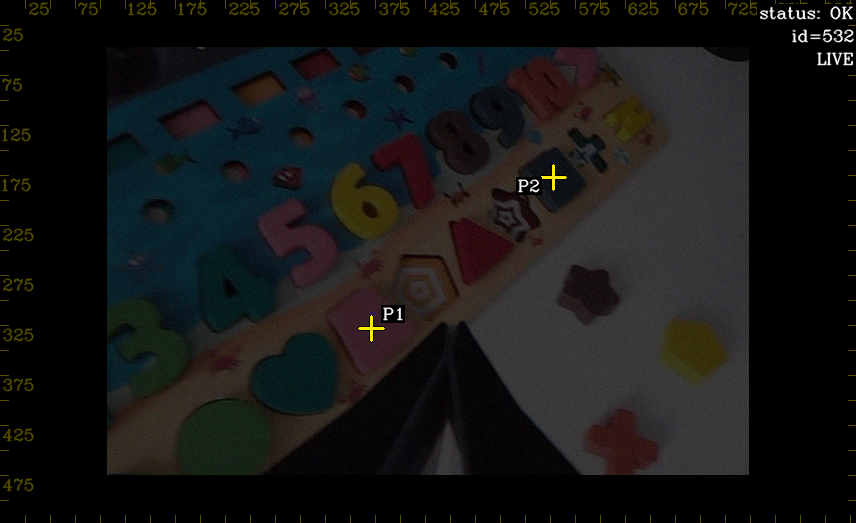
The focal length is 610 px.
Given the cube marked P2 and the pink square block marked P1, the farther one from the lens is the cube.
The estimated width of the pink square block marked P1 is 3.2 cm.
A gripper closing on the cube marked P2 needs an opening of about 3.6 cm.
